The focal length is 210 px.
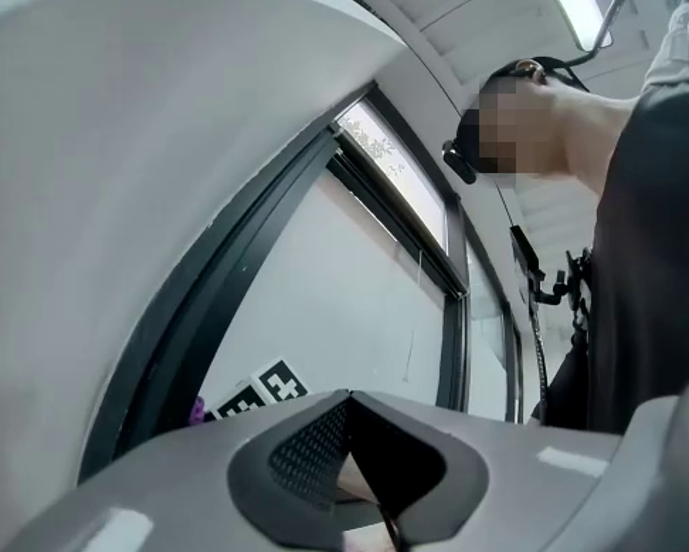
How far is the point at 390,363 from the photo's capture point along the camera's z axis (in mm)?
603

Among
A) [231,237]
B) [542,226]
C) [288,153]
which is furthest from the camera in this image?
[542,226]

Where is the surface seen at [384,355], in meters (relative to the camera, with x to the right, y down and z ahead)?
(0.119, 0.234, 0.596)

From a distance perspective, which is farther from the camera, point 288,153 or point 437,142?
point 437,142

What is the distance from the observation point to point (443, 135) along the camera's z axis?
1248mm

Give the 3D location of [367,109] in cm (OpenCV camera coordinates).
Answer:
(13.7, -102.0, 113.9)

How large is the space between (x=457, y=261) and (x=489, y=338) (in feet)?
5.12

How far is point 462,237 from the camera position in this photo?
1.26 meters

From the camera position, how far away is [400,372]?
62.5cm

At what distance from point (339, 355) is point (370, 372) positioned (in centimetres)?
12.3

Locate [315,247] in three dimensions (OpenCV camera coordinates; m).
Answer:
(-0.071, -0.070, 0.519)

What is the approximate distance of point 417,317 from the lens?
777mm

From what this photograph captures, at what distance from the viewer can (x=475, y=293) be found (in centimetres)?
195.3

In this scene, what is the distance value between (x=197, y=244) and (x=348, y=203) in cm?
48.5

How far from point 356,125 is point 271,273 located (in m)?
1.03

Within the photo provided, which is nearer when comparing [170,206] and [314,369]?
[170,206]

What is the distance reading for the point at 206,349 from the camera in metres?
0.24

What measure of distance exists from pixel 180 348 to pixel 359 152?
62.2 cm

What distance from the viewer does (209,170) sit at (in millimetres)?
267

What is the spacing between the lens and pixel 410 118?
1220 millimetres

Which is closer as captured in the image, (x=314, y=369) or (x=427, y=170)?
(x=314, y=369)

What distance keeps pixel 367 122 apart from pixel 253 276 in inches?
49.83

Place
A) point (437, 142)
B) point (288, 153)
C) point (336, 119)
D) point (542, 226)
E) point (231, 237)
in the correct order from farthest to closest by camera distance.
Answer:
point (542, 226)
point (437, 142)
point (336, 119)
point (288, 153)
point (231, 237)
